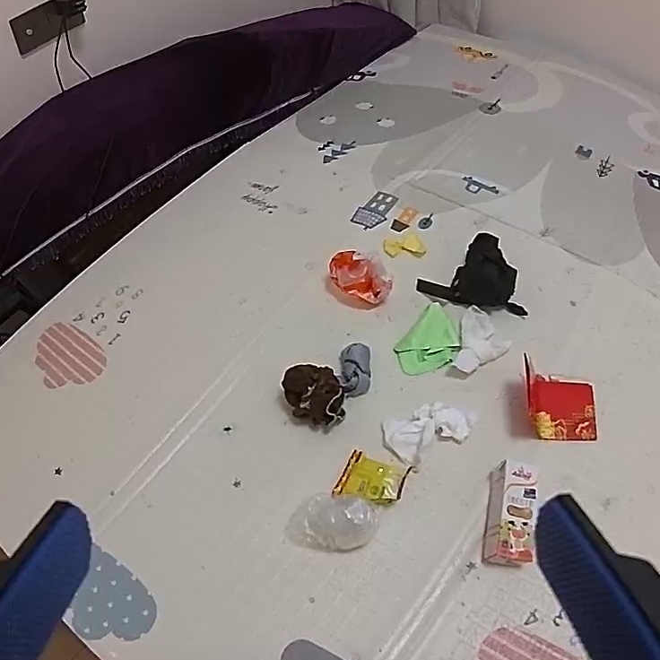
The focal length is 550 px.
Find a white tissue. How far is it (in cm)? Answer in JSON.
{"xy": [435, 419], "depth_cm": 66.9}
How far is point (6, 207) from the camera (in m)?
0.852
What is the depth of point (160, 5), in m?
1.083
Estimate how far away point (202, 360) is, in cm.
77.6
